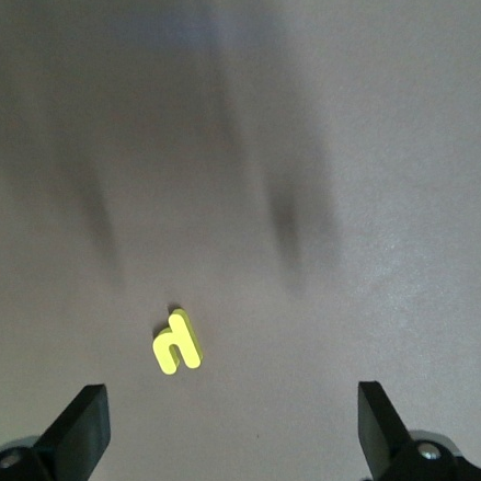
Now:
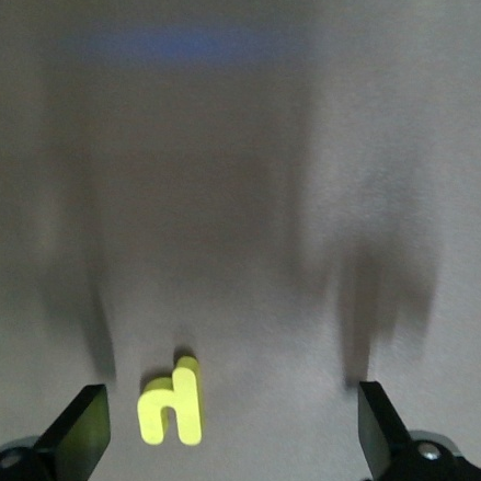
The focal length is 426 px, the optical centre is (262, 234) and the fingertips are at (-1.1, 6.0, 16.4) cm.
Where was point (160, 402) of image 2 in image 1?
[167, 342]
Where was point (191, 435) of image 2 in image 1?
[193, 361]
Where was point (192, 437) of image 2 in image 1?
[194, 362]
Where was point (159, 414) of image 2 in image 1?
[168, 351]
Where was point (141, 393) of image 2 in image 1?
[154, 338]
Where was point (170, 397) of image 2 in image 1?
[172, 337]
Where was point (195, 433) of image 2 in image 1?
[196, 359]
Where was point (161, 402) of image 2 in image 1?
[168, 342]
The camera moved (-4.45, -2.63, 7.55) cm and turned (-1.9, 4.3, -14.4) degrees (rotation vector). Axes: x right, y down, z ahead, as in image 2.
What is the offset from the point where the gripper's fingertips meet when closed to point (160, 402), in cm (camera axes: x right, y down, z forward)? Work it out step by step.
Match in image 1: (167, 342)
Lens distortion: small
With the camera's turn undone = (167, 342) rotated by (1.9, -4.3, 14.4) degrees = (111, 298)
Disparity in y = 298 - 402 = -104 px
Pixels from centre = 298 - 234 = 64 px
Depth = (focal length * move down - pixels from centre * move ahead) / disparity = (426 * (-2.63) - 64 * 7.55) / (-104) = (-1120.38 - 483.2) / (-104) = -1603.58 / (-104) = 15.4 cm
Right of the camera = (x - centre x) * depth / focal length = (160 - 262) * 15.4 / 426 = -3.7 cm
Down from the camera = (y - centre y) * depth / focal length = (402 - 234) * 15.4 / 426 = 6.1 cm
Offset = (right, down, depth) - fingertips = (-3.7, 6.1, 15.4) - (-1.1, 6.0, 16.4) = (-2.6, 0.1, -1.0) cm
Is that point where the fingertips would close? maybe
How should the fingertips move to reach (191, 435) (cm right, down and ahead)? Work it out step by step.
Match in image 1: (193, 361)
Lens distortion: small
With the camera's turn undone = (193, 361) rotated by (1.9, -4.3, 14.4) degrees = (133, 323)
Disparity in y = 323 - 435 = -112 px
Pixels from centre = 323 - 234 = 89 px
Depth = (focal length * move down - pixels from centre * move ahead) / disparity = (426 * (-2.63) - 89 * 7.55) / (-112) = (-1120.38 - 671.95) / (-112) = -1792.33 / (-112) = 16.0 cm
Right of the camera = (x - centre x) * depth / focal length = (191 - 262) * 16.0 / 426 = -2.7 cm
Down from the camera = (y - centre y) * depth / focal length = (435 - 234) * 16.0 / 426 = 7.5 cm
Offset = (right, down, depth) - fingertips = (-2.7, 7.5, 16.0) - (-1.1, 6.0, 16.4) = (-1.6, 1.5, -0.4) cm
Is that point where the fingertips would close? maybe
